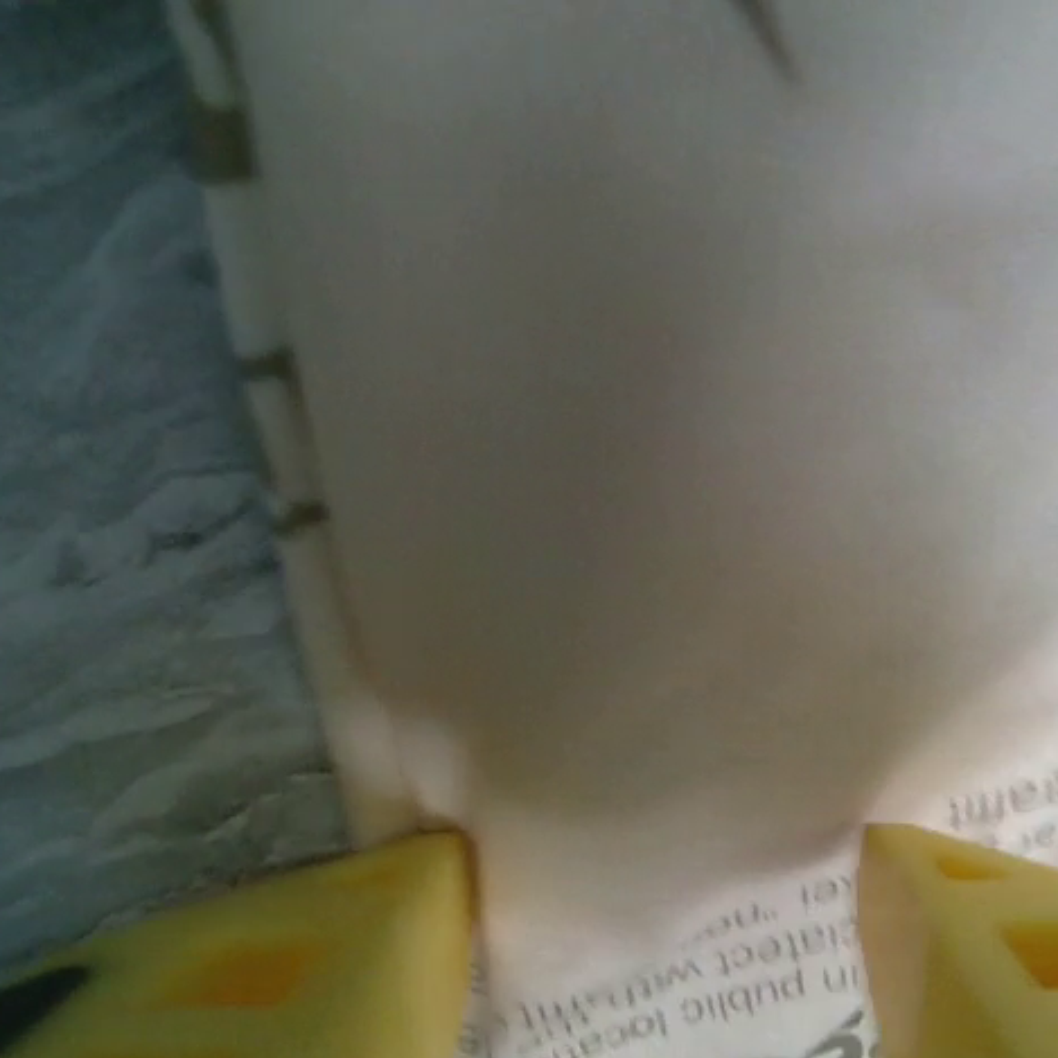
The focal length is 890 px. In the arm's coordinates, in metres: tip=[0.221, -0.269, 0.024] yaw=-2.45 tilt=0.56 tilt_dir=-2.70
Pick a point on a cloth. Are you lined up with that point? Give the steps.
Cloth: pixel (801, 445)
Going straight down, the gripper lands at: (651, 867)
Error right in the image: about 0.016 m
Error up in the image: about 0.045 m
Image right, in the arm's axes = (cos(yaw), sin(yaw)) = (cos(-2.45), sin(-2.45)) = (-0.770, -0.638)
Image up, in the arm's axes = (-sin(yaw), cos(yaw)) = (0.638, -0.770)
Move = error right * image right + error up * image up = 0.016 * (-0.770, -0.638) + 0.045 * (0.638, -0.770) = (0.016, -0.045) m
Target = tip + move = (0.221, -0.269) + (0.016, -0.045) = (0.237, -0.314) m
Length of the move = sqrt(0.016^2 + (-0.045)^2) = 0.048 m
Lined up (within 0.02 m)? 0.048 >= 0.02, so no
